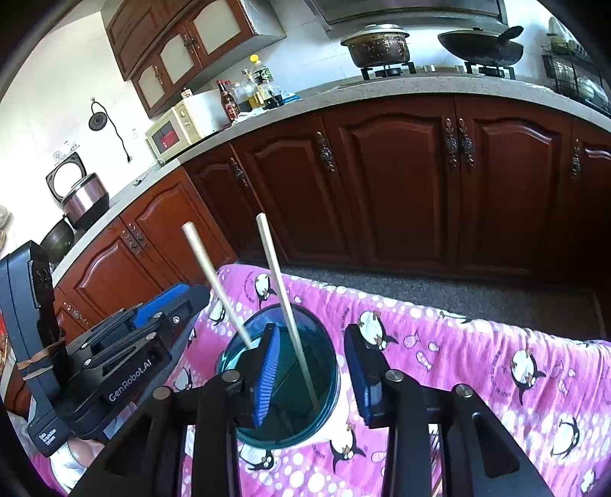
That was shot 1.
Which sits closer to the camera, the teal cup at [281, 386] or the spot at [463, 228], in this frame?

The teal cup at [281, 386].

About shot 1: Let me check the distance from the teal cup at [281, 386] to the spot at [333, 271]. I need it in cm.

99.4 centimeters.

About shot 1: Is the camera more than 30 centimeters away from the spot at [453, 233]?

Yes.

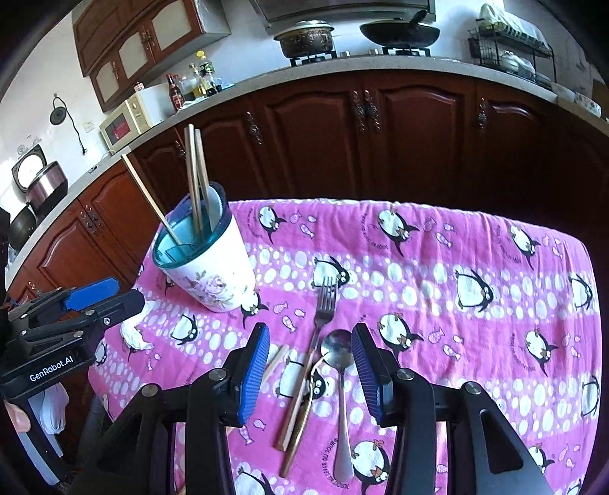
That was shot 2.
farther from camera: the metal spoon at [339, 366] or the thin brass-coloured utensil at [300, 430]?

The metal spoon.

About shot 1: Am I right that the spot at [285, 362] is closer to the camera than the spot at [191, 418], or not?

No.

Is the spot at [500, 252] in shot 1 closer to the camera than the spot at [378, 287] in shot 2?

No.

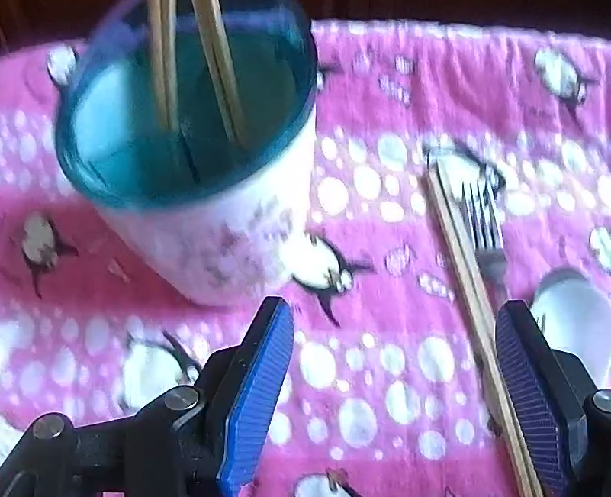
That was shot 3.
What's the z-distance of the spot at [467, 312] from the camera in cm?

24.7 centimeters.

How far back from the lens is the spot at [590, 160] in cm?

29.0 centimeters.

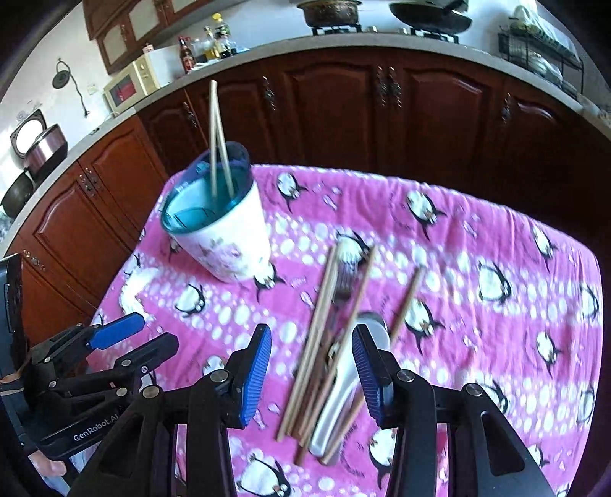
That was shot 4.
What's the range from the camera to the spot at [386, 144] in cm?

74.1 centimeters.

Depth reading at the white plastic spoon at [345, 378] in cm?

20.8 centimeters.

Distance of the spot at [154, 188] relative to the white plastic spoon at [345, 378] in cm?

138.9 centimeters.

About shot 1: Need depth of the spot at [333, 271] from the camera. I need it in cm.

117.8 centimeters.

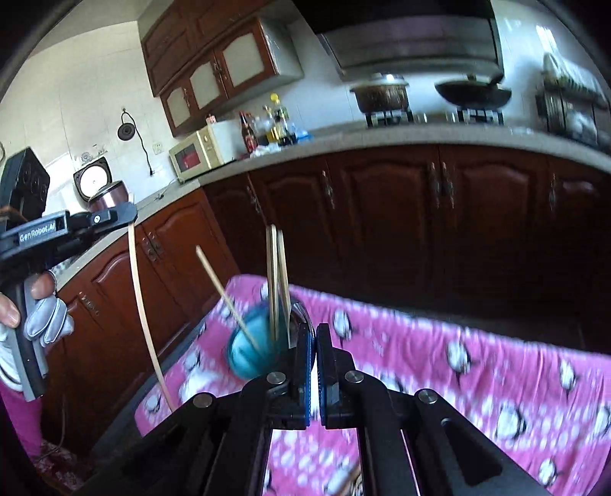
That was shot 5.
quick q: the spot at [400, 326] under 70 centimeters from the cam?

Yes.

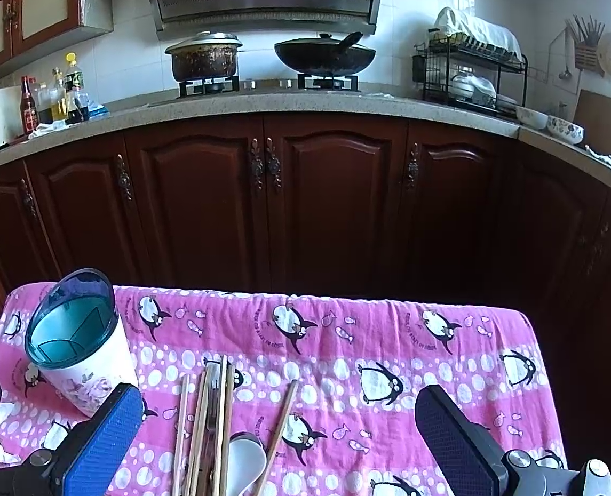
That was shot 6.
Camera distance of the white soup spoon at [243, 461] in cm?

26.7 centimeters.

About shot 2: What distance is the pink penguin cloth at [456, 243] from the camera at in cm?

25.4 centimeters.

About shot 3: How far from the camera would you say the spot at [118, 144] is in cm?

21.3 centimeters.

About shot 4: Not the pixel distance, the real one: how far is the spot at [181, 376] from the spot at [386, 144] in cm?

89.6 centimeters.

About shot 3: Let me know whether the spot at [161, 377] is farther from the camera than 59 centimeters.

No.

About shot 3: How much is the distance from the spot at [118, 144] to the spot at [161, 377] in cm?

12.1 centimeters.

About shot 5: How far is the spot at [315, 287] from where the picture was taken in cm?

128.4 centimeters.

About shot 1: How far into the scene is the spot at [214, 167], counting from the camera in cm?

94.1 centimeters.

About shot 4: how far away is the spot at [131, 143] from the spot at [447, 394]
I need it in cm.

142.0 centimeters.

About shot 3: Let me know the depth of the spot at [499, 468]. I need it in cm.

20.1 centimeters.

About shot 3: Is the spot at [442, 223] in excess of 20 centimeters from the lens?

Yes.

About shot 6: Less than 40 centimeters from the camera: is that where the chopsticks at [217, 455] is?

Yes.

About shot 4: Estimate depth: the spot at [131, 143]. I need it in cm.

82.6 centimeters.

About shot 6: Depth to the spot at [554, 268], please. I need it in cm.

73.5 centimeters.

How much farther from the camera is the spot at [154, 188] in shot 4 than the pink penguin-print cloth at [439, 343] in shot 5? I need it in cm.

79.9 centimeters.

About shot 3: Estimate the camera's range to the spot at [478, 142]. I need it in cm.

30.1 centimeters.

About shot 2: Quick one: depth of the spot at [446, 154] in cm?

66.7 centimeters.

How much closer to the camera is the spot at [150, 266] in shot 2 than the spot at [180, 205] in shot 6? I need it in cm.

51.7 centimeters.

